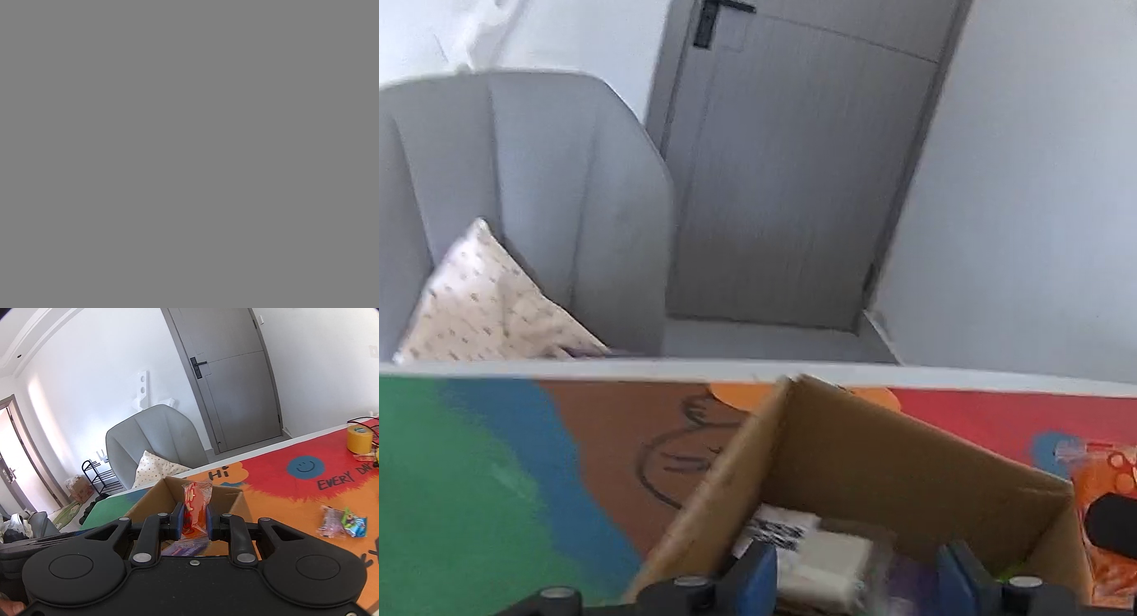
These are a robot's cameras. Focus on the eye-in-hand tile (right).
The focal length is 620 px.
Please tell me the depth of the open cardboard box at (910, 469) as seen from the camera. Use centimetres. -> The depth is 28 cm.
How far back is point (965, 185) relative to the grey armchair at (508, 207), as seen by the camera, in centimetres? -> Approximately 90 cm.
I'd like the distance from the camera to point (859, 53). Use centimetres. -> It's about 177 cm away.
